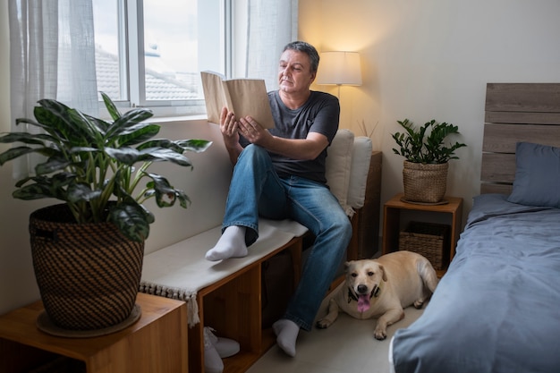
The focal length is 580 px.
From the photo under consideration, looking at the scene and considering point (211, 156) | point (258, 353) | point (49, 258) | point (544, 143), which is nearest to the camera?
point (49, 258)

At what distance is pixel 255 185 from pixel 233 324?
1.79 ft

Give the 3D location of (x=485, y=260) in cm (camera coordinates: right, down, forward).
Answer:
(70, 25, 199)

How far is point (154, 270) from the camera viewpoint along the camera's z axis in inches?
79.4

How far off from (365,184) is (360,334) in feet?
2.78

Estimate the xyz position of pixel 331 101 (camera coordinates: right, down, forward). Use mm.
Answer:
(241, -398, 2738)

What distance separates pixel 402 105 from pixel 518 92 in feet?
2.17

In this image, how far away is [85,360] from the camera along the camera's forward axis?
142 cm

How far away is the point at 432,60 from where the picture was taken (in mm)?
3434

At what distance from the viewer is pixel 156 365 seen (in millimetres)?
1638

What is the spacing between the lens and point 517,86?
125 inches

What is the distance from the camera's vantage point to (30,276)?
1789 mm

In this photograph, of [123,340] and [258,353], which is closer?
[123,340]

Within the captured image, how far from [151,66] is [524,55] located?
2.04 m

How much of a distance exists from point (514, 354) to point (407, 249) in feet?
6.61

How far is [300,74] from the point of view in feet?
8.88

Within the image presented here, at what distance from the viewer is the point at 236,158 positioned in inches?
104

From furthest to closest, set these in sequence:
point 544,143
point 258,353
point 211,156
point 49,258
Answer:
point 544,143 → point 211,156 → point 258,353 → point 49,258

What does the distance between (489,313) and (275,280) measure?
1088 mm

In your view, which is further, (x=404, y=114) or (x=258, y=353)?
(x=404, y=114)

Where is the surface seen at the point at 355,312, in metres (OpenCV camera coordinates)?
(0.33, 0.55, 2.54)

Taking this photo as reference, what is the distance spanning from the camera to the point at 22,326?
159cm

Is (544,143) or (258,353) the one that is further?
(544,143)
